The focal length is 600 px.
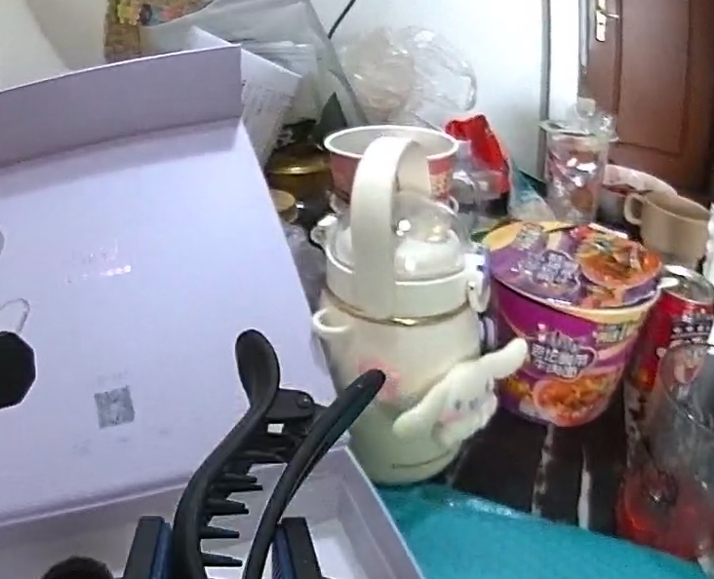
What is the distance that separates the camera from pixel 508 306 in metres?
0.377

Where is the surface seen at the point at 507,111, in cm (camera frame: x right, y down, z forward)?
(23.3, -26.7, 85.9)

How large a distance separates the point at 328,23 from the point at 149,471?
78.3 centimetres

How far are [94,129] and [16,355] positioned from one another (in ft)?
0.831

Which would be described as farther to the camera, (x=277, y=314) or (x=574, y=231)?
(x=574, y=231)

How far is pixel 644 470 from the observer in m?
0.291

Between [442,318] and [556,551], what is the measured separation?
0.138 meters

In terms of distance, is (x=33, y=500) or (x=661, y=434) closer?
(x=33, y=500)

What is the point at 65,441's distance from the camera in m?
0.258

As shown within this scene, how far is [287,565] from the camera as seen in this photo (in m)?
0.095

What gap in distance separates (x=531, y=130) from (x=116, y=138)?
2.213ft

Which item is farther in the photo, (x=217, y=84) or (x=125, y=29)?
(x=125, y=29)

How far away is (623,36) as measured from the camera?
3115mm

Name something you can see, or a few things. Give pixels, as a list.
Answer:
- black hair clip [265, 541]

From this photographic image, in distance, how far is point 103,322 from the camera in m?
0.291

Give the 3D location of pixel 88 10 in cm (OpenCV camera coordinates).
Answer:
(-30.5, -35.7, 63.2)

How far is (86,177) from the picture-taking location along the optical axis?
33.2 cm

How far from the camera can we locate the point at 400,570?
0.241 m
